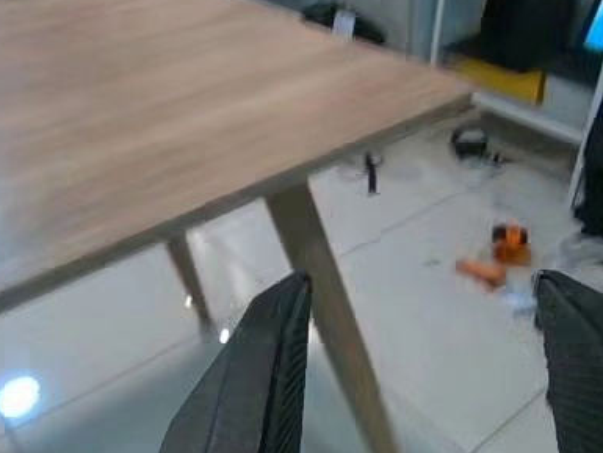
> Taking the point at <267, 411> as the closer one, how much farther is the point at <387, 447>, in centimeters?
72.0 cm
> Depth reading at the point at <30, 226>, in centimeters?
41.4 cm
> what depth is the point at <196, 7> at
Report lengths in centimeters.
84.7 cm
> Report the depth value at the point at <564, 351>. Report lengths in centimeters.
10.2 cm
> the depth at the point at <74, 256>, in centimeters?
38.7 cm
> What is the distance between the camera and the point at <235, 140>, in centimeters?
49.7 cm
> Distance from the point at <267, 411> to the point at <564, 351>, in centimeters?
5.5 cm
